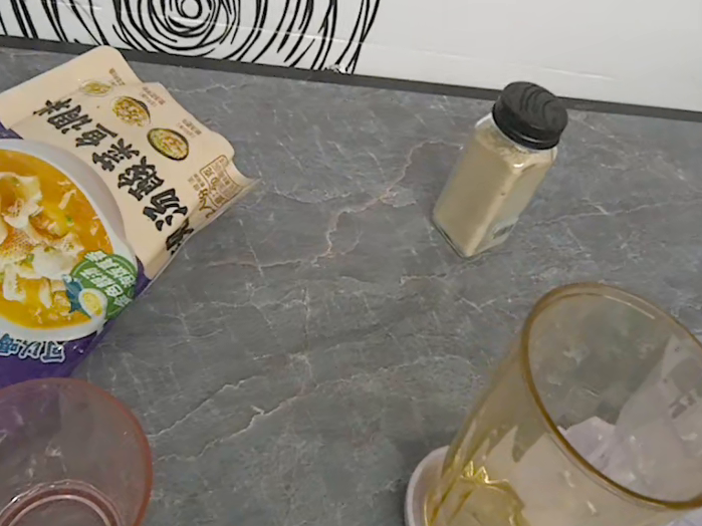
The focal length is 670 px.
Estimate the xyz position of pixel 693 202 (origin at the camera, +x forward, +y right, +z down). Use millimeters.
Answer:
(565, 284, -47)

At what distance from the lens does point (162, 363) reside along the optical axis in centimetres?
35.3

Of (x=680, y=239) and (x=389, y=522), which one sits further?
(x=680, y=239)

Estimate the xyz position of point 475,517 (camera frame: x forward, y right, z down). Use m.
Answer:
(0.281, 0.051, 0.099)

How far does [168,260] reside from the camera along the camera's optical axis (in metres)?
0.380

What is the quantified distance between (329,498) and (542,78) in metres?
0.440

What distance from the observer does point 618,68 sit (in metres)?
0.635

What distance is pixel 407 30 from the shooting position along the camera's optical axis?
1.867 feet

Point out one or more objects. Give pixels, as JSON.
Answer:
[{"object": "pink glass", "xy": [33, 487]}]

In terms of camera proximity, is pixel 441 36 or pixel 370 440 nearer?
pixel 370 440

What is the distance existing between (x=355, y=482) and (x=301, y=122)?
254mm

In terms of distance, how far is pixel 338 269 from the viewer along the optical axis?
1.386 ft

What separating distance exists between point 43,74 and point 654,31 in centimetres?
51.4

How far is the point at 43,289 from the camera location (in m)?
0.346

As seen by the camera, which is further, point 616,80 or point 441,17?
point 616,80

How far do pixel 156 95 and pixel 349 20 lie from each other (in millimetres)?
202

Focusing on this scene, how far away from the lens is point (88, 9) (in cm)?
50.2

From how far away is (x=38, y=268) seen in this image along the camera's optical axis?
0.351m
